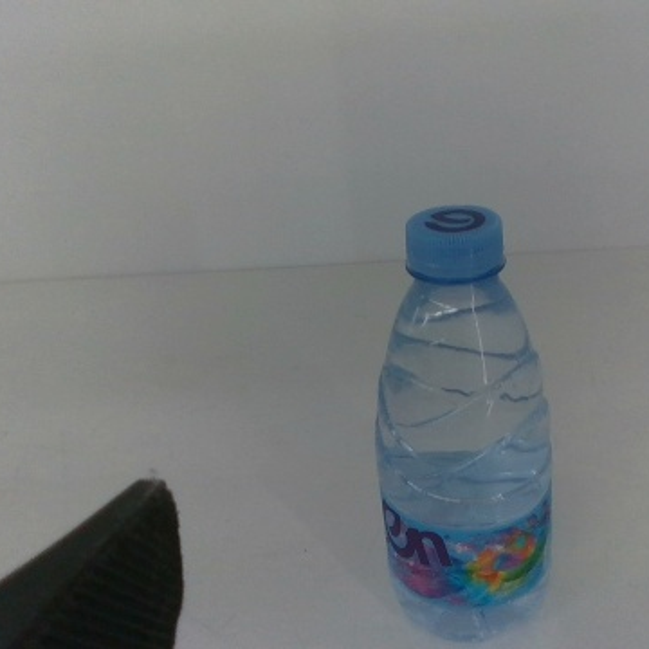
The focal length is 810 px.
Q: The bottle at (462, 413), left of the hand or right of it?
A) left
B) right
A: B
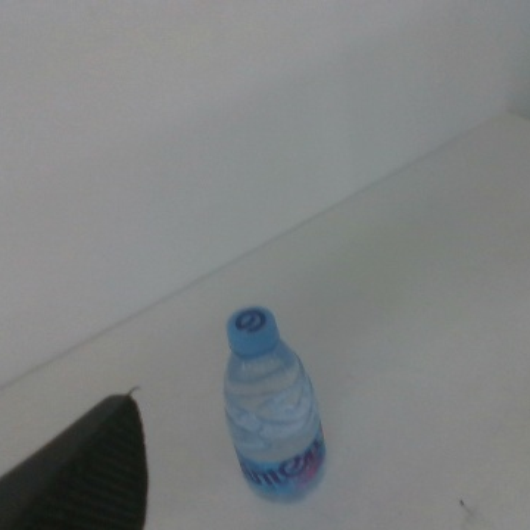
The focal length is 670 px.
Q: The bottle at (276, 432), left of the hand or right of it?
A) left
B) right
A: A
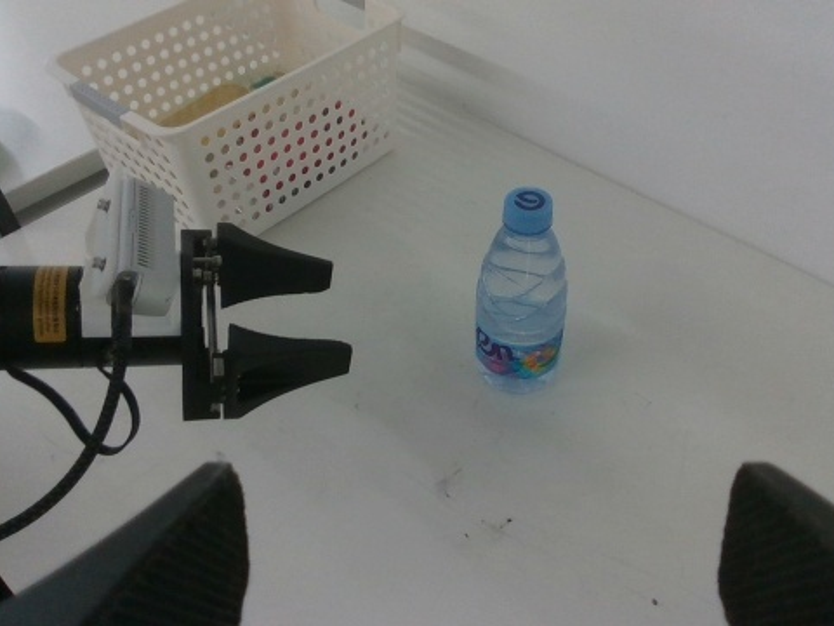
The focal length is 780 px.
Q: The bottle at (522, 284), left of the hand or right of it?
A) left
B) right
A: B
